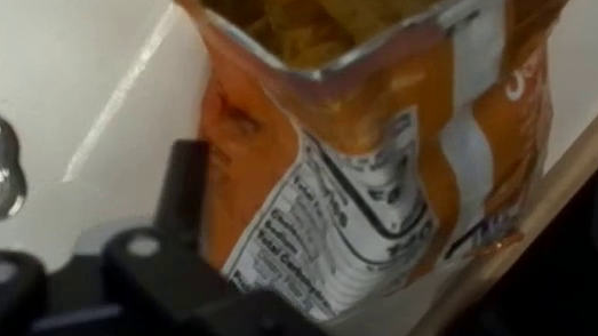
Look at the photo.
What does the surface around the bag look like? It is a pale, whitish, slightly shiny surface with a tan edge running along the lower right.
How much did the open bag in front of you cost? I can't tell from the photo.
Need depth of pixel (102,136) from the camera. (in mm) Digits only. 245
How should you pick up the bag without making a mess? I should grip it gently and keep its open end facing up so the contents don't spill or get crushed.
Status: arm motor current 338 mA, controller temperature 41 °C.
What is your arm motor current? 338 mA.
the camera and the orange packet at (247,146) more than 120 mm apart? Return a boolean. true
